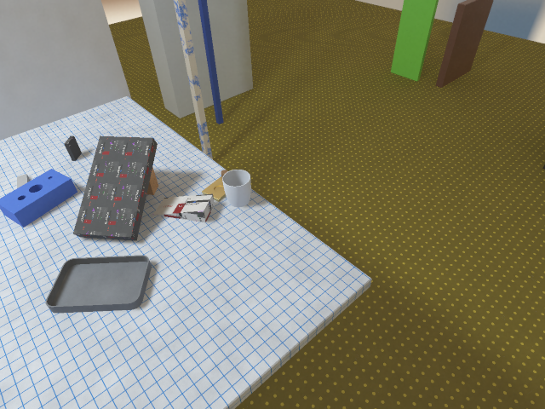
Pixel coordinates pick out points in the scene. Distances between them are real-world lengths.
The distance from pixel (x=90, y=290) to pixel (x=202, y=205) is 28.3 cm.
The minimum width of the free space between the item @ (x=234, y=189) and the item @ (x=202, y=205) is 2.8 cm.
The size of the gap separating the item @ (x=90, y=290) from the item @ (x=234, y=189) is 22.5 cm.
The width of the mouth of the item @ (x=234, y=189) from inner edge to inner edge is 6.2 cm.
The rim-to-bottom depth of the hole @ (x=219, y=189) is 0.4 cm.
